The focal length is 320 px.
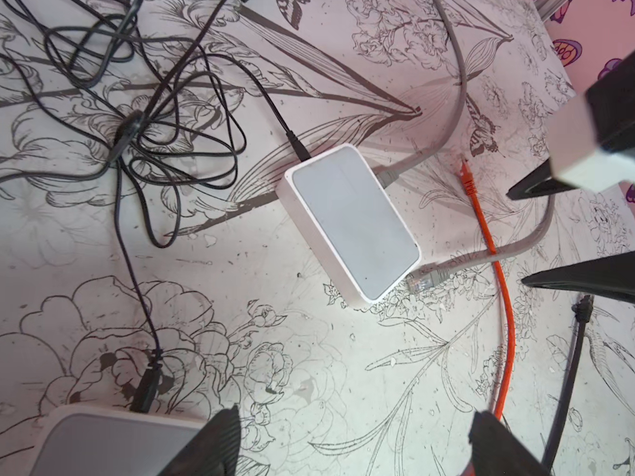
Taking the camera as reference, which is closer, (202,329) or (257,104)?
(202,329)

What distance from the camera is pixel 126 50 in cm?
22.5

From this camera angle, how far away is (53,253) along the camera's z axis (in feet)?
0.573

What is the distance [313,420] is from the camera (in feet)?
0.641

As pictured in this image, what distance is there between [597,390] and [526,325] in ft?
0.403

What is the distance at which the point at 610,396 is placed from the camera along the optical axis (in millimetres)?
323

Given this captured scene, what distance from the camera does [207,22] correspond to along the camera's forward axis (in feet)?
0.822

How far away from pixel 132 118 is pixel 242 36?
0.118 metres

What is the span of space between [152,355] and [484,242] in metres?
0.296

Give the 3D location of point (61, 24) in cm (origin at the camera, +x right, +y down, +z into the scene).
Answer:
(-15.0, -11.8, 21.3)

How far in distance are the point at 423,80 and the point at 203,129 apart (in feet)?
0.841

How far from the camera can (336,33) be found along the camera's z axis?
31.9 centimetres

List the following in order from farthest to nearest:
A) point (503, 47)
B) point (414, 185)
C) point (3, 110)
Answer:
point (503, 47), point (414, 185), point (3, 110)

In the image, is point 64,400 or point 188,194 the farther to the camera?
point 188,194

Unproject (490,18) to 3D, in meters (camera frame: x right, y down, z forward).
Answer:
(0.279, -0.330, 0.496)

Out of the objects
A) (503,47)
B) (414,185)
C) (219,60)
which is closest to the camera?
(219,60)

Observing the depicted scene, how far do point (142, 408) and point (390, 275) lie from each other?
156 mm

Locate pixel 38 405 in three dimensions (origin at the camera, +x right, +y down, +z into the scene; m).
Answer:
(-0.120, 0.068, 0.154)

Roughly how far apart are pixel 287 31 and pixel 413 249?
0.685ft

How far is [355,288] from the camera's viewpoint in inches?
8.38

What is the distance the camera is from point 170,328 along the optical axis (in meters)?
0.183

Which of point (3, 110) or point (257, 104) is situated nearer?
point (3, 110)

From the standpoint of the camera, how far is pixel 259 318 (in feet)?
0.665
